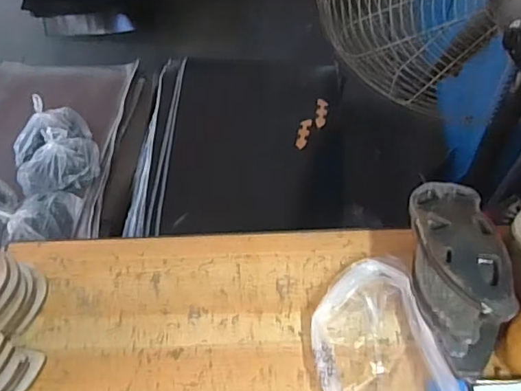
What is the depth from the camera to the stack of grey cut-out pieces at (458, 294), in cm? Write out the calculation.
Opposite edges: (442, 182), (480, 378)
Actual size across the view ≈ 30.3 cm
Size in pixels = √((480 - 442)² + (378 - 182)²) = 200 px
Focal length ≈ 520 px
Depth = focal length × actual size / size in pixels = 520 × 30.3 / 200 = 78.8 cm
